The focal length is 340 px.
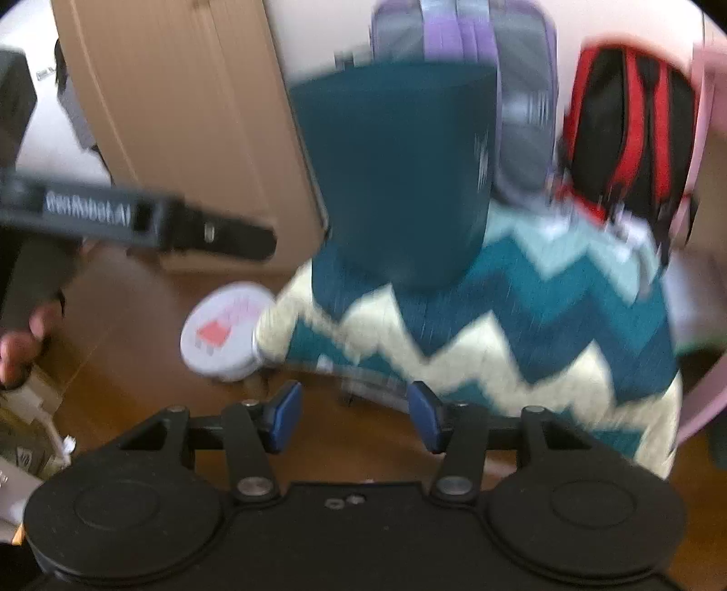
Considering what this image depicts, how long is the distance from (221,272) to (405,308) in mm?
993

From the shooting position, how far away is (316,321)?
0.530 metres

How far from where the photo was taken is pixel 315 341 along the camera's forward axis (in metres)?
0.574

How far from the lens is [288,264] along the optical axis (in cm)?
113.7

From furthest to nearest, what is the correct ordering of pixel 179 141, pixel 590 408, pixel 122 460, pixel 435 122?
1. pixel 179 141
2. pixel 590 408
3. pixel 435 122
4. pixel 122 460

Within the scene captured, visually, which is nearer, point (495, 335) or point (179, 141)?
point (495, 335)

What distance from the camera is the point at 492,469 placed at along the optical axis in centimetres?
63.1

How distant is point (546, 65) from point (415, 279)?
0.397 metres

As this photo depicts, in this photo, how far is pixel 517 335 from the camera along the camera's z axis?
399 millimetres

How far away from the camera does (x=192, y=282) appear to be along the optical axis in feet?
4.057

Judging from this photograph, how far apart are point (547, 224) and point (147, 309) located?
137.5cm

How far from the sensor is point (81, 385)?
3.217 ft

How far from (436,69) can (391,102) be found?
224mm

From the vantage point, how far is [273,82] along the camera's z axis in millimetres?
658

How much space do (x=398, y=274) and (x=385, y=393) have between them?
32.5 centimetres

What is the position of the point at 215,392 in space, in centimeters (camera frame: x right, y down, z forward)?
(-40.6, 23.2, 89.0)

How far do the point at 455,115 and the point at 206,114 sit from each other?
0.778 metres

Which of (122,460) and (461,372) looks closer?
(122,460)

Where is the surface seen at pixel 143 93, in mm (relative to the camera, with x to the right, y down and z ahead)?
(-630, -639, 691)

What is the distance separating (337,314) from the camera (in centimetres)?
48.7

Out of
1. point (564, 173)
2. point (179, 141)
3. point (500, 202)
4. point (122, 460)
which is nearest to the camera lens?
point (122, 460)

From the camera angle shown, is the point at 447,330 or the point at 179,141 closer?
the point at 447,330

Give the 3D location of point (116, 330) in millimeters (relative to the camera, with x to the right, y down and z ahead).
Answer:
(-1002, 81, 1147)
